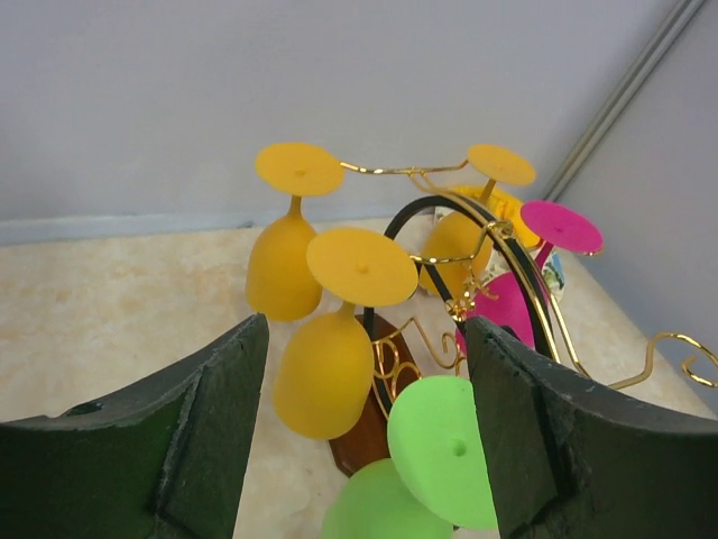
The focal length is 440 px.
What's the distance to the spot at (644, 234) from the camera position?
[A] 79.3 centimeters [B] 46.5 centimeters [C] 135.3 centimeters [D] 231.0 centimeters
A
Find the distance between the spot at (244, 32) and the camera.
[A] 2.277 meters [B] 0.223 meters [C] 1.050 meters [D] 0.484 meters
D
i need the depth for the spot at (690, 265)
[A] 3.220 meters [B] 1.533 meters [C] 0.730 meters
C
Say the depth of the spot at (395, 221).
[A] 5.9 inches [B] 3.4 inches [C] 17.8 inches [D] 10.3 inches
C
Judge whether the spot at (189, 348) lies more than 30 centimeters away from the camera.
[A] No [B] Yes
B
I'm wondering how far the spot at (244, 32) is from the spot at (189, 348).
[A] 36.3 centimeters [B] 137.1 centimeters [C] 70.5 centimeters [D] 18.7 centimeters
A
